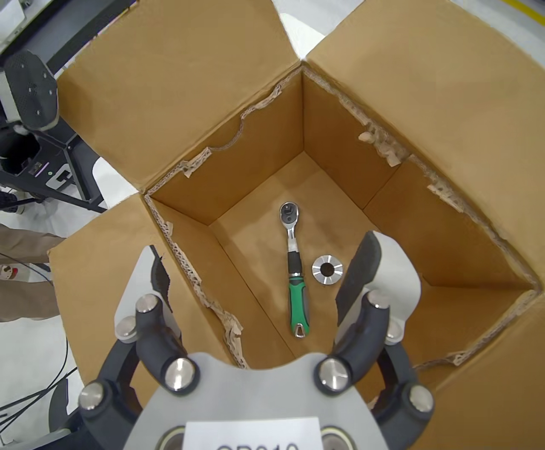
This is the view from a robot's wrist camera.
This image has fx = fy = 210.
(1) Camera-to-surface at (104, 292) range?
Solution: Roughly 20.0 cm.
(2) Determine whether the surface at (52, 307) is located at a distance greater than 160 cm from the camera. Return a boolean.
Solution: false
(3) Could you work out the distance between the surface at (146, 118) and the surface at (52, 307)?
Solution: About 98.1 cm.
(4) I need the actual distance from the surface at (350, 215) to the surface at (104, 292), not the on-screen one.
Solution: I'd say 32.9 cm.
